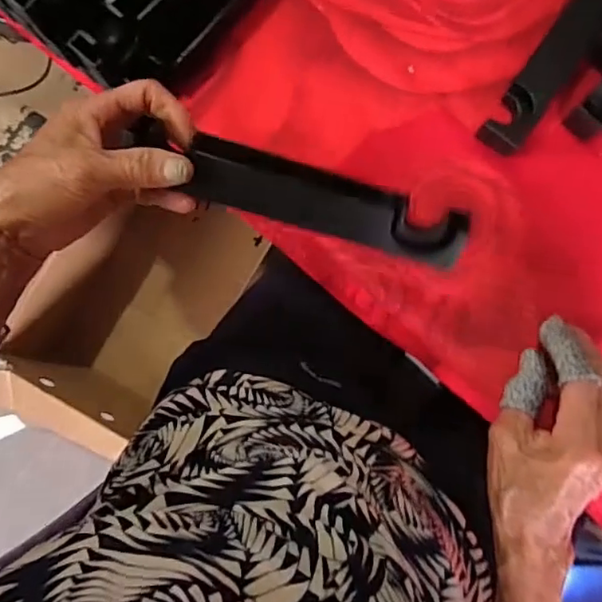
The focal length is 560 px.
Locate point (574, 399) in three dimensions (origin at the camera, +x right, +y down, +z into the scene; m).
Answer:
(0.163, 0.057, 0.339)

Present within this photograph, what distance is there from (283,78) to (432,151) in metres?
0.125

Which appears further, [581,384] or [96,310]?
[96,310]

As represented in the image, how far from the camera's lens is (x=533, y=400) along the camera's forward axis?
364 millimetres

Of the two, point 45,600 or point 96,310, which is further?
point 96,310

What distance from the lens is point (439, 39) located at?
0.407 metres

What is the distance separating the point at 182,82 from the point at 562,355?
0.318 m

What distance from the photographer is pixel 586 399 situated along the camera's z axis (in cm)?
33.9

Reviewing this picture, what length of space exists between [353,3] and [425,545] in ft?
1.301

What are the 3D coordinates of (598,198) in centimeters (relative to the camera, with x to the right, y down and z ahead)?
(21.5, -7.6, 39.9)

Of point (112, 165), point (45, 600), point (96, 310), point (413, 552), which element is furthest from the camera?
point (96, 310)

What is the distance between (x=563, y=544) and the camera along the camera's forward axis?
1.212 ft

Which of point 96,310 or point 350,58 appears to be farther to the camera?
point 96,310

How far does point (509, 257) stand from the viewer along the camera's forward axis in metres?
0.400

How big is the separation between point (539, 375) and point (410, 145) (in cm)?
18.0

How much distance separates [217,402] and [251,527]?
0.425ft

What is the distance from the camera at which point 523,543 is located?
1.184ft

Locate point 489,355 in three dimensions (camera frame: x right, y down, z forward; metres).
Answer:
(0.133, 0.037, 0.399)

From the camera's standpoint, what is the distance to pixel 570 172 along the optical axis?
39.8cm

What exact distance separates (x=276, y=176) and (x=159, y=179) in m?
0.066

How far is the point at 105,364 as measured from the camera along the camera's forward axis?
88.5 cm

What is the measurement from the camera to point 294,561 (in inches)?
13.37

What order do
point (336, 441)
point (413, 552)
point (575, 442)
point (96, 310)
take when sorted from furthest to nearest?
point (96, 310) → point (336, 441) → point (413, 552) → point (575, 442)
